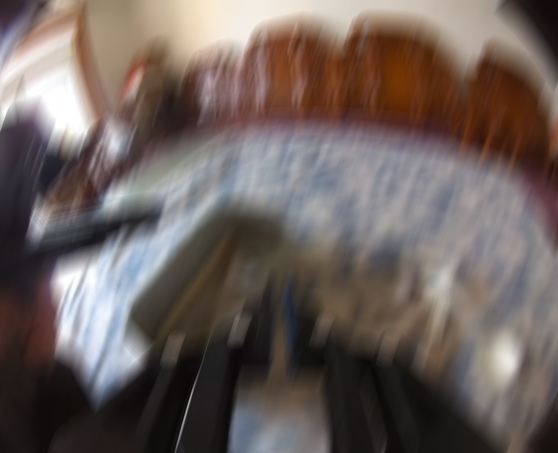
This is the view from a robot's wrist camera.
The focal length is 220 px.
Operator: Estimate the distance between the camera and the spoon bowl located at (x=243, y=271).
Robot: I'd say 10.4 inches.
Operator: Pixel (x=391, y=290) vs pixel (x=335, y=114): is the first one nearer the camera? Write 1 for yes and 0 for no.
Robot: 1
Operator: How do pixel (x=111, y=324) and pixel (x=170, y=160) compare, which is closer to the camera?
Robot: I'd say pixel (x=111, y=324).
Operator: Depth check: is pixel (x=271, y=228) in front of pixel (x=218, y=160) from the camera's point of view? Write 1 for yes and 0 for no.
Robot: 1
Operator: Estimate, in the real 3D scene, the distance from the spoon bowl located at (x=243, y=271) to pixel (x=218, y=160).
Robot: Roughly 16.7 inches in a straight line.
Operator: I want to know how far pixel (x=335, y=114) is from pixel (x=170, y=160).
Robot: Best guess: 36.7 inches.
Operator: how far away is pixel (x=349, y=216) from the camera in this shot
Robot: About 12.0 inches.
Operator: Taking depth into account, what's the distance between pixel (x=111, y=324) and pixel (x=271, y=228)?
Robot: 11.1 inches or so.
